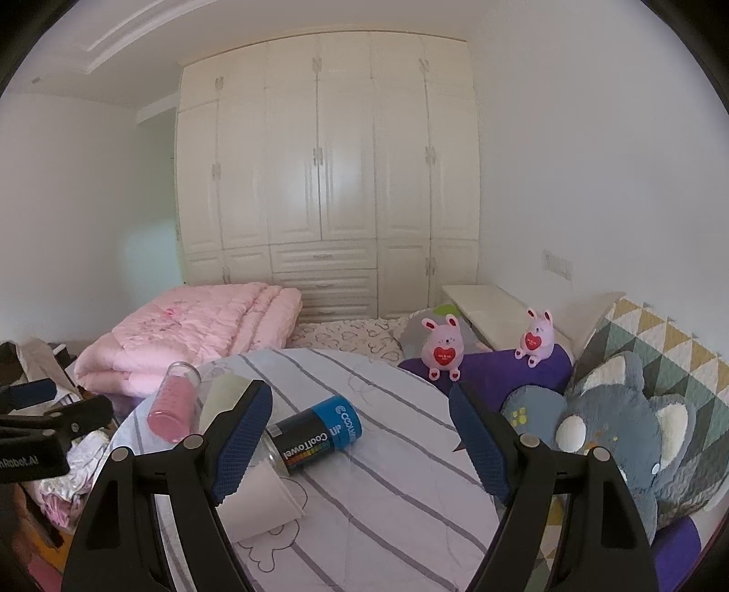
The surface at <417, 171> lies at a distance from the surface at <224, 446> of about 2.08 meters.
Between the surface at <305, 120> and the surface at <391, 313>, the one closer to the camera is the surface at <305, 120>.
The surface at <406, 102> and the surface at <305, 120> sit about 0.75 meters from each other.
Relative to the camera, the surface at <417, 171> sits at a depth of 1.81 meters.
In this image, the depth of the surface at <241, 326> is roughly 1.17 meters.
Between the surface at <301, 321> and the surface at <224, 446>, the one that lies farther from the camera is the surface at <301, 321>.
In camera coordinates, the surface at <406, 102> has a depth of 1.61 meters.
